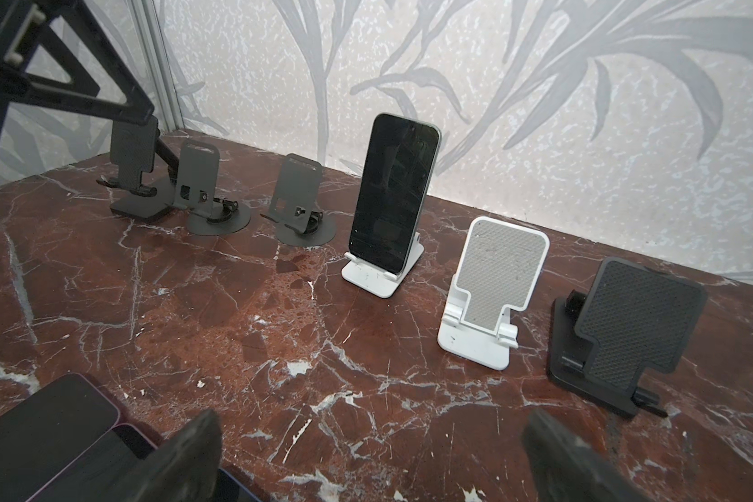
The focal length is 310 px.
How far does the hand have to reach forward to get level with the dark phone located at (22, 449), in centimetres? A rough figure will do. Spell it out.

six centimetres

How far ahead, along the approach direction, is the white phone stand located at (505, 251) from the gripper fingers, in centimetres? A rough figure will do. Spell it out.

eighteen centimetres

lateral offset of the dark phone located at (22, 449) from the gripper fingers, in centimetres? A rough figure will do. Spell it out.

left twenty-three centimetres

Please say whether the white phone stand located at (505, 251) lies to the right of the robot's hand. (yes/no)

yes

Tell me whether the dark phone located at (22, 449) is above or below the gripper axis in the wrist view, and how far. Measure in centimetres. A rough figure will do. Spell it out.

down eleven centimetres

